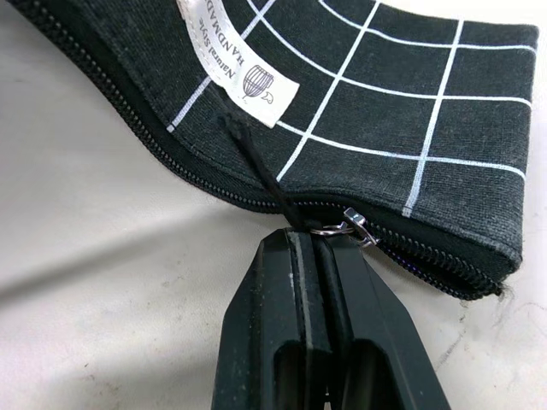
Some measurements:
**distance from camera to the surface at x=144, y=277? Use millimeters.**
101

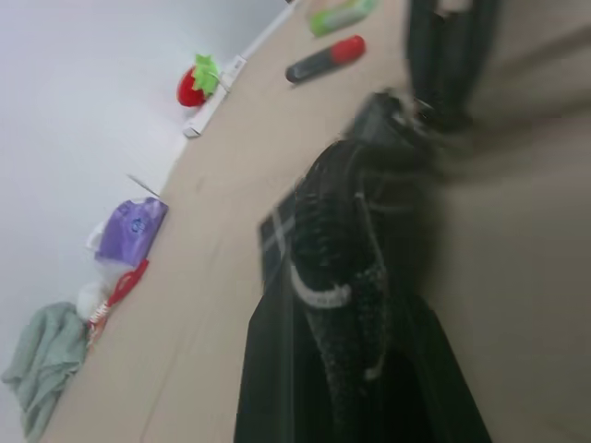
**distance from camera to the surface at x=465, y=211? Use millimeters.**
135

